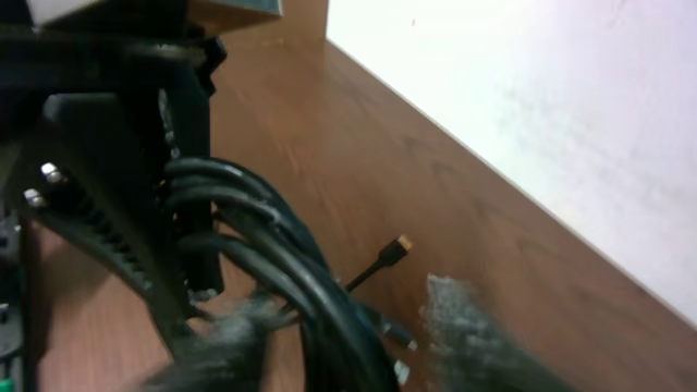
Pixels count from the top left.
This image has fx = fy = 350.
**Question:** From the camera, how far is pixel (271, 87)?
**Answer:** 32.0 inches

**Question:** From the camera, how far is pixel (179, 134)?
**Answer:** 4.9 inches

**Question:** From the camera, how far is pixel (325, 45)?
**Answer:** 40.0 inches

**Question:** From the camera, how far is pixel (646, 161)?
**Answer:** 19.1 inches

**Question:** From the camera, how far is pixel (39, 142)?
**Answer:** 3.9 inches

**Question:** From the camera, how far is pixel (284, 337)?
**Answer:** 16.5 inches

